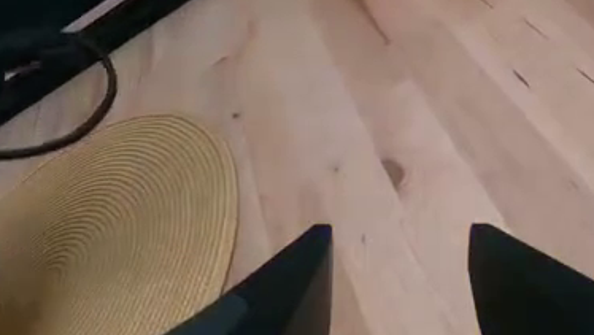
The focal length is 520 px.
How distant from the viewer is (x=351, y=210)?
31.4 centimetres

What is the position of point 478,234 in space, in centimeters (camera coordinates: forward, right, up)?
(9.8, 3.6, -1.3)

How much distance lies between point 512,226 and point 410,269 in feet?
0.186

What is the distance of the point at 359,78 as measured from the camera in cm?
38.5

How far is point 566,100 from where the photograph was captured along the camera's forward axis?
0.907 ft

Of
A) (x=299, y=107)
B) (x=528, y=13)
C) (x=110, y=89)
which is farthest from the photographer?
(x=110, y=89)

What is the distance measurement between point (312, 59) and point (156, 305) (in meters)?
0.224

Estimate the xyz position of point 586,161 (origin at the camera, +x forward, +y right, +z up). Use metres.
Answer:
(0.249, 0.148, 0.003)

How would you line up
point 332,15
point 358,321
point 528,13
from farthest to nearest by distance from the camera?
point 332,15, point 528,13, point 358,321

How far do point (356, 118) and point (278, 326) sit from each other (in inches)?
11.99

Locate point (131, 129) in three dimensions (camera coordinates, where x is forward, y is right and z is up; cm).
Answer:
(52.1, -16.0, 3.8)

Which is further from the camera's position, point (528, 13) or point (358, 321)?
point (528, 13)

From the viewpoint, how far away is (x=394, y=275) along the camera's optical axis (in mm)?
272

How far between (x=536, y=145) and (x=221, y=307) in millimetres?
247

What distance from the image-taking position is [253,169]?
0.386 meters

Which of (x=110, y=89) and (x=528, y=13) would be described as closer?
(x=528, y=13)

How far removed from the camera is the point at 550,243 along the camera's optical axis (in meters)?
0.236

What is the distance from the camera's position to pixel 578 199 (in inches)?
9.46

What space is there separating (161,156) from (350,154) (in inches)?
7.60

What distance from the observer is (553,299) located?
6.8cm

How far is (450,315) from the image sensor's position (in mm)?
242

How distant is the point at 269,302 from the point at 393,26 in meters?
0.365

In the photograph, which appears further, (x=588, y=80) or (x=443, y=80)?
(x=443, y=80)
